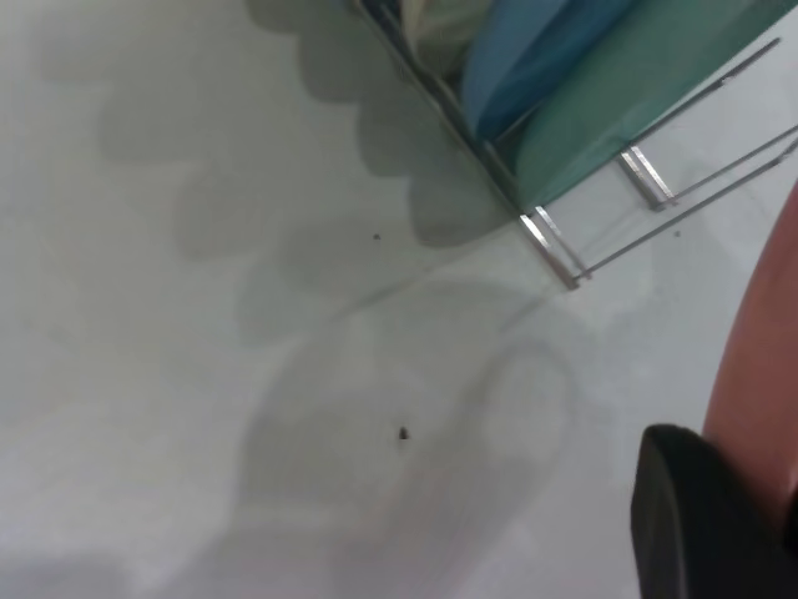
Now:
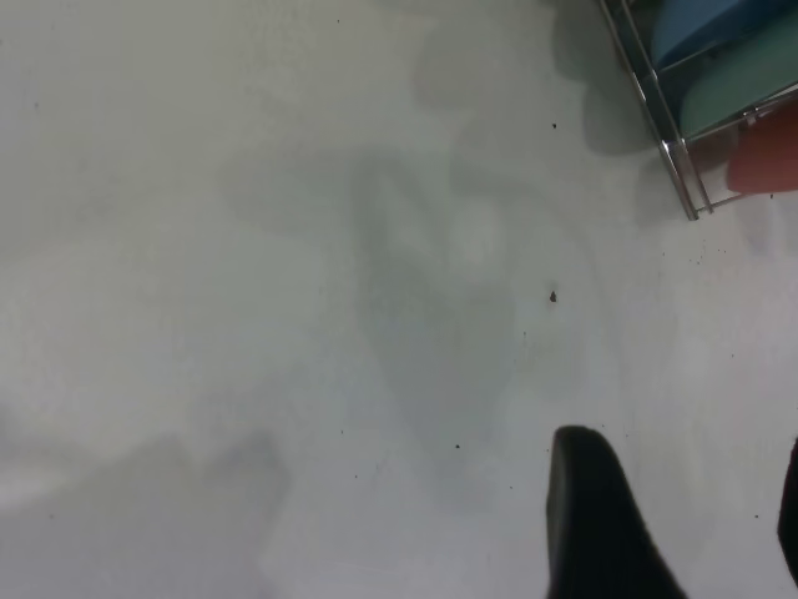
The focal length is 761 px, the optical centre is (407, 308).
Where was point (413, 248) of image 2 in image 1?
[204, 425]
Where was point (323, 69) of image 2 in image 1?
[54, 251]
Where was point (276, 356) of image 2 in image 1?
out of view
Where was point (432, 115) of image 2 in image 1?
[211, 263]
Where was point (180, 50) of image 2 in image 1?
out of view
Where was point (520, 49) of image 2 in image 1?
[320, 159]
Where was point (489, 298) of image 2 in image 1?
[318, 455]
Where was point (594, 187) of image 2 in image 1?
[440, 287]
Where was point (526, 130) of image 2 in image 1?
[341, 247]
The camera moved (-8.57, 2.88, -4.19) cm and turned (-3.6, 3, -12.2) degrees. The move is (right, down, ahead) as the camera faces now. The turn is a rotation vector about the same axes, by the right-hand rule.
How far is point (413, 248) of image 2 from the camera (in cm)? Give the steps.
Same point in image 1: (204, 425)
Lens distortion: small
Corrected for the turn = (204, 425) rotated by (3.6, -3, 12.2) degrees = (147, 328)
Disparity in x = 147 - 413 = -266 px
Pixels from centre = 147 - 407 = -260 px
Depth = (focal length · move right - pixels from centre · move ahead) / disparity = (761 · (-8.57) - (-260) · (-4.19)) / (-266) = (-6521.77 - 1089.4) / (-266) = -7611.17 / (-266) = 28.6 cm
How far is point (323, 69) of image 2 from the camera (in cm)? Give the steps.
Same point in image 1: (54, 251)
Lens distortion: small
Corrected for the turn = (54, 251) rotated by (3.6, -3, 12.2) degrees = (27, 120)
Disparity in x = 27 - 323 = -296 px
Pixels from centre = 27 - 407 = -380 px
Depth = (focal length · move right - pixels from centre · move ahead) / disparity = (761 · (-8.57) - (-380) · (-4.19)) / (-296) = (-6521.77 - 1592.2) / (-296) = -8113.97 / (-296) = 27.4 cm
